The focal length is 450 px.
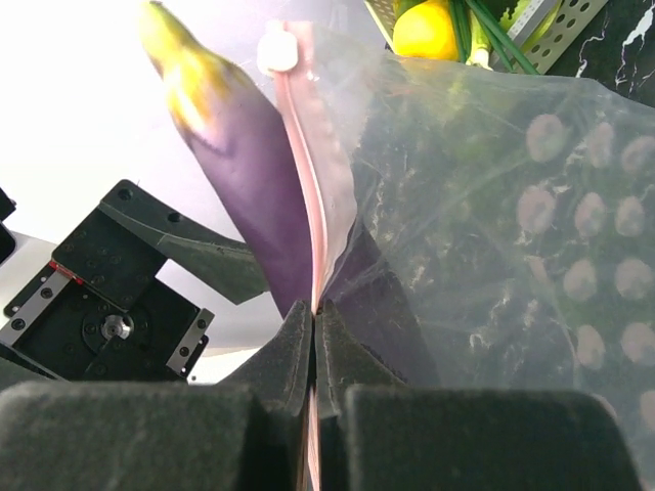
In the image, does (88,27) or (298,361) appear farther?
(88,27)

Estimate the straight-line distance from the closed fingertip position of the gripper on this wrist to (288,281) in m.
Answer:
0.015

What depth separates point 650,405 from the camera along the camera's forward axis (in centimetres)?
33.6

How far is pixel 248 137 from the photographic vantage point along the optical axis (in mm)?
148

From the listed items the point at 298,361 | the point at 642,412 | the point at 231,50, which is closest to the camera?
the point at 298,361

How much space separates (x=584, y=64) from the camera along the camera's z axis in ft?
1.340

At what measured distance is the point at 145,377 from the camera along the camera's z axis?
0.237m

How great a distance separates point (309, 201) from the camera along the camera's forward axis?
142 mm

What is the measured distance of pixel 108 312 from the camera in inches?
9.52

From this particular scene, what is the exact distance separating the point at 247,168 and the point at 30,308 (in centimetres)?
15.0

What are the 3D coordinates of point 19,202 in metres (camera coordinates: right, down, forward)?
(-0.443, -0.063, 0.627)

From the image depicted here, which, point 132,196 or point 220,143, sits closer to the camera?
point 220,143

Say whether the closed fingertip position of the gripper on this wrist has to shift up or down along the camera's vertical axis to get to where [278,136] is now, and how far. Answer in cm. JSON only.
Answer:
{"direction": "up", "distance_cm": 5.7}

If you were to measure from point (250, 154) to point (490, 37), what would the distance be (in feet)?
1.077

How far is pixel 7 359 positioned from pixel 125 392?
22.2 cm

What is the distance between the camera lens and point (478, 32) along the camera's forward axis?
0.411 metres

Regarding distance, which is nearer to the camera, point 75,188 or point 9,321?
point 9,321

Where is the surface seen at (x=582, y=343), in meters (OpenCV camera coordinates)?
(0.202, 0.077, 0.351)

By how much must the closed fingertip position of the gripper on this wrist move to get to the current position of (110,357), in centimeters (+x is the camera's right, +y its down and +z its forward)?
(-11.0, 3.8, 8.0)

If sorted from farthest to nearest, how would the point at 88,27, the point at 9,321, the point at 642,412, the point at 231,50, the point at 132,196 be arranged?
1. the point at 231,50
2. the point at 88,27
3. the point at 642,412
4. the point at 132,196
5. the point at 9,321

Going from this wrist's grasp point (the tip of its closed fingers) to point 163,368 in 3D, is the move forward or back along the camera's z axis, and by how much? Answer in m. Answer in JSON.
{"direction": "forward", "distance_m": 0.096}

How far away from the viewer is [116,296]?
0.237 m

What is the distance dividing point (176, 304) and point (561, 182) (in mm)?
318

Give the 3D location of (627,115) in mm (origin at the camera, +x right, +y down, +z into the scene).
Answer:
(251, -109, 372)

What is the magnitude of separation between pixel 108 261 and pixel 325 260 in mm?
159

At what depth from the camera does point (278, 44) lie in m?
0.144
